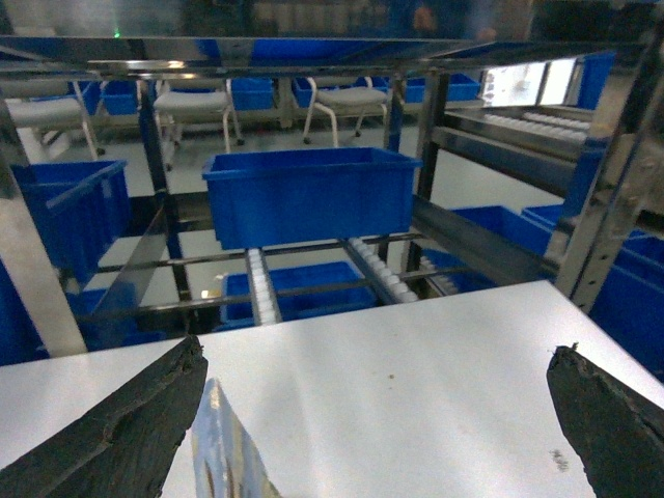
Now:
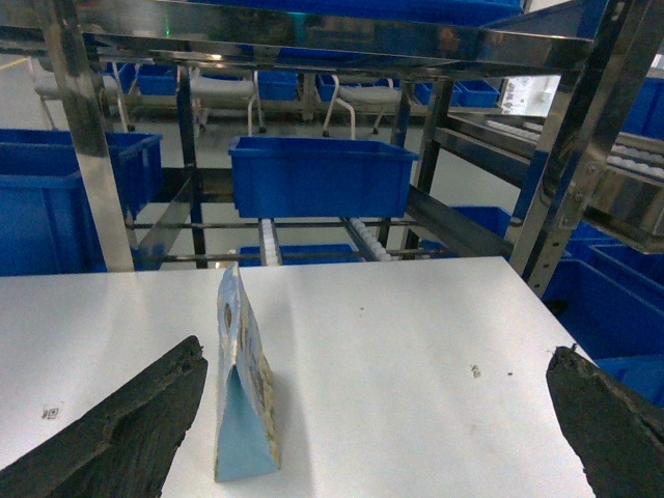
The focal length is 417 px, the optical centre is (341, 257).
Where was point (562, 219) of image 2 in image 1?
[612, 228]
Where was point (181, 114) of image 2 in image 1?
[145, 135]
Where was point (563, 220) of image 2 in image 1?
[614, 229]
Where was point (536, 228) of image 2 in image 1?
[586, 243]
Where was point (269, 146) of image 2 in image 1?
[249, 164]
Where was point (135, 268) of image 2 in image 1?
[88, 345]
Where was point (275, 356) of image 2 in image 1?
[285, 470]
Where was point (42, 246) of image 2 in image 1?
out of view
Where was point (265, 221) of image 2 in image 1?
[252, 252]
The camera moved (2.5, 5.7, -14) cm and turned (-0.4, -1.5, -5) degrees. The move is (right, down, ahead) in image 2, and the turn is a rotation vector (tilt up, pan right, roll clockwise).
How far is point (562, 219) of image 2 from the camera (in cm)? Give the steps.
In image 1: (612, 228)
Lens distortion: small
Corrected for the turn = (612, 228) rotated by (0.4, 1.5, 5) degrees = (630, 249)
Disparity in x = 630 - 562 = 68 px
Pixels from centre = 630 - 341 = 289 px
Depth = (focal length · move right - pixels from centre · move ahead) / disparity = (417 · 2.5 - 289 · (-14)) / 68 = (1042.5 - (-4046)) / 68 = 5088.5 / 68 = 74.8 cm
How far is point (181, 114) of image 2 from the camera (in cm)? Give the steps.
In image 1: (145, 135)
Lens distortion: small
Corrected for the turn = (145, 135) rotated by (0.4, 1.5, 5) degrees = (169, 117)
Disparity in x = 169 - 181 = -12 px
Pixels from centre = 169 - 341 = -172 px
Depth = (focal length · move right - pixels from centre · move ahead) / disparity = (417 · 2.5 - (-172) · (-14)) / (-12) = (1042.5 - 2408) / (-12) = -1365.5 / (-12) = 113.8 cm
